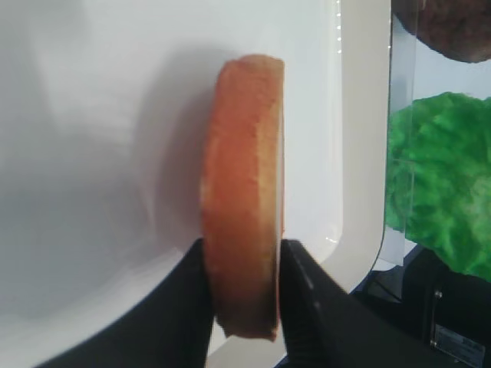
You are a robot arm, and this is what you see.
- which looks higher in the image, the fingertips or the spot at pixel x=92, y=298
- the fingertips
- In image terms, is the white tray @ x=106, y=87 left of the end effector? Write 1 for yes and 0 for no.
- 1
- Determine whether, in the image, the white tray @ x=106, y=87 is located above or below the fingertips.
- above
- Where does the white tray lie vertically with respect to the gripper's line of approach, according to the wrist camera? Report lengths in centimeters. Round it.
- 5 cm up
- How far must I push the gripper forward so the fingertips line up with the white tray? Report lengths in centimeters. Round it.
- around 2 cm
